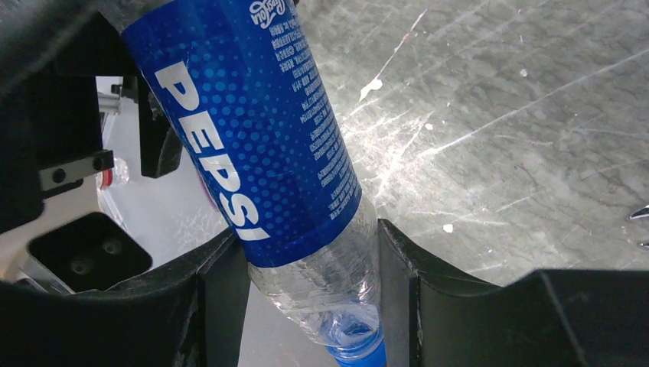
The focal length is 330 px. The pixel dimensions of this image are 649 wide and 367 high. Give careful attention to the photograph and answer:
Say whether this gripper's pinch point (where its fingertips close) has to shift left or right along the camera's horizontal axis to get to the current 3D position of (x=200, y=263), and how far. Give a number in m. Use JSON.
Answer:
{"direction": "left", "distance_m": 0.029}

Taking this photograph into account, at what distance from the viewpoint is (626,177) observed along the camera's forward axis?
0.257m

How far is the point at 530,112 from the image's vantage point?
0.290m

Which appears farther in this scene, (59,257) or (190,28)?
(59,257)

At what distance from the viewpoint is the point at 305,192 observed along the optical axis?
0.313ft

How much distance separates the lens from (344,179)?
108 millimetres

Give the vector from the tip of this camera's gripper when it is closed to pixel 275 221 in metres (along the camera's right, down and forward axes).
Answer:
(-0.010, -0.007, -0.054)

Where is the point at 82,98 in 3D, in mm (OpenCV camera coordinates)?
(-109, -37, 145)

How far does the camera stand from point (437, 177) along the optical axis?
344 millimetres

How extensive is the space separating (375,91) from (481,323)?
0.352 metres

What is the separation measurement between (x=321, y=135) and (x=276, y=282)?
0.050m

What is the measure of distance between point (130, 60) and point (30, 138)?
0.058 m

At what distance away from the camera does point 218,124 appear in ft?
0.299

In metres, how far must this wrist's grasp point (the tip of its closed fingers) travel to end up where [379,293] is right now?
0.040

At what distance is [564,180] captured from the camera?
28.0cm

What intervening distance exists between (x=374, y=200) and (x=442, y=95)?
137 mm

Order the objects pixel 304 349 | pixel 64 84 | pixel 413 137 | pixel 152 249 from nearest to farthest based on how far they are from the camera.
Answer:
pixel 64 84 < pixel 413 137 < pixel 304 349 < pixel 152 249

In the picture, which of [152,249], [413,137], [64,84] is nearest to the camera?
[64,84]

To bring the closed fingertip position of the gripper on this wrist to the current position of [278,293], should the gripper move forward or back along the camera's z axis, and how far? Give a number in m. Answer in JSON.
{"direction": "back", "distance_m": 0.036}

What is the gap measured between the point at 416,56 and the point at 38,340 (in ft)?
1.189

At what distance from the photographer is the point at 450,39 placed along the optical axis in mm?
324

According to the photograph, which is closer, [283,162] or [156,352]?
[156,352]

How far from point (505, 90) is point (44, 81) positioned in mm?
324

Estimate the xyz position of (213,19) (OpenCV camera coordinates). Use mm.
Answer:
(-28, -39, 79)

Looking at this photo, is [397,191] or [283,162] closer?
[283,162]

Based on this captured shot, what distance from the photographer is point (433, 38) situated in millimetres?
334

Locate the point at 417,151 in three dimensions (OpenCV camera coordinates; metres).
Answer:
(0.093, -0.033, 0.354)
